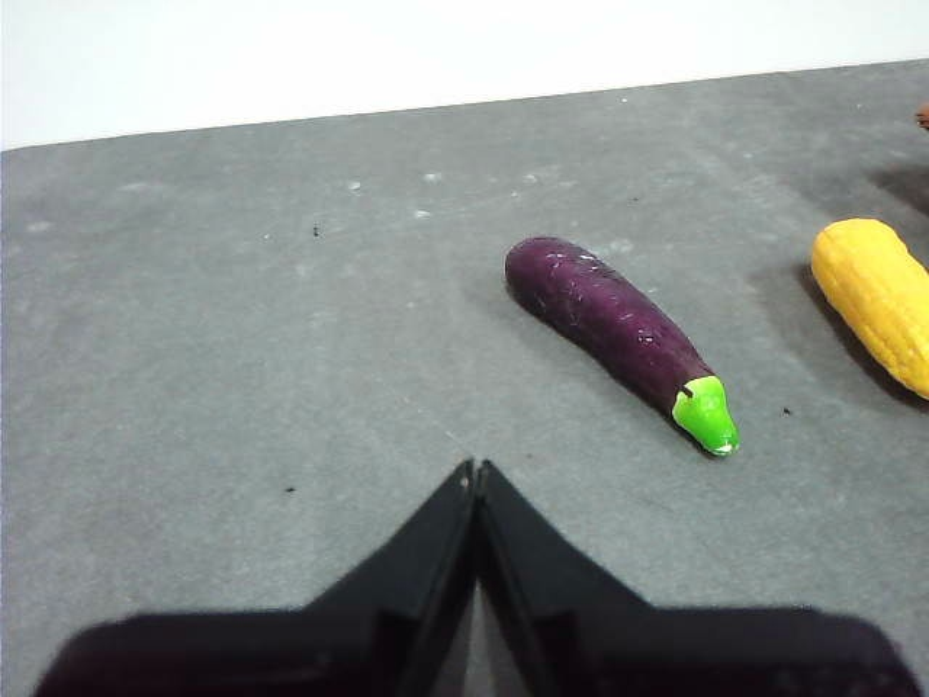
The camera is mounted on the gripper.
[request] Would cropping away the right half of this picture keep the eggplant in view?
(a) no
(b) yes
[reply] (a) no
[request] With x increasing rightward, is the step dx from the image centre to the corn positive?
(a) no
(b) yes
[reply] (b) yes
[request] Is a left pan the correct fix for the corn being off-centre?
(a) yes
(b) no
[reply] (b) no
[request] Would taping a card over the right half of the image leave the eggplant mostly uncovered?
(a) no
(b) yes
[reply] (a) no
